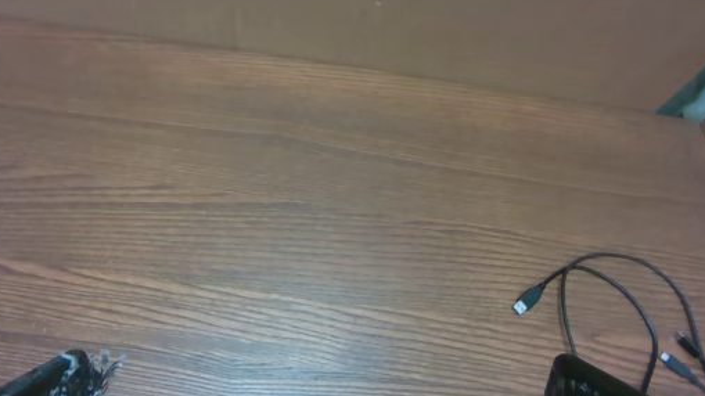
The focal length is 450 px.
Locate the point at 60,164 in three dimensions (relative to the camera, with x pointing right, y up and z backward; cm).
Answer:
(-35.6, 4.1, -52.8)

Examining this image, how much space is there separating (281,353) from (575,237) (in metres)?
0.40

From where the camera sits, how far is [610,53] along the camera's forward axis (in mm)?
655

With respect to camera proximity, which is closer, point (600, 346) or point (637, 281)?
point (600, 346)

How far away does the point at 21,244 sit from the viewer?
46.7 centimetres

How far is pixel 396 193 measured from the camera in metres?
0.58

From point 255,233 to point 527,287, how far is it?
1.064 ft

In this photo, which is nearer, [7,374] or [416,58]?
[7,374]

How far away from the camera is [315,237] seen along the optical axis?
1.727ft

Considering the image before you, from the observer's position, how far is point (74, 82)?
0.60 m

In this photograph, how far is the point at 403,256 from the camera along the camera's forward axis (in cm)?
53.0

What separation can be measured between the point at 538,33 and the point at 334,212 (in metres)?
0.38

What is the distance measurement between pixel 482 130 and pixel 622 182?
20.6 cm

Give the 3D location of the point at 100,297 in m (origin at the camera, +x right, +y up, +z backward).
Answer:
(-0.263, -0.103, -0.451)

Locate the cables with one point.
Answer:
(564, 302)

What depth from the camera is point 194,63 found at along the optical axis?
65.2 cm

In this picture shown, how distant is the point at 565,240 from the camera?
0.58 metres

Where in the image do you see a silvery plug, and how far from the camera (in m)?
[528, 301], 0.518 m
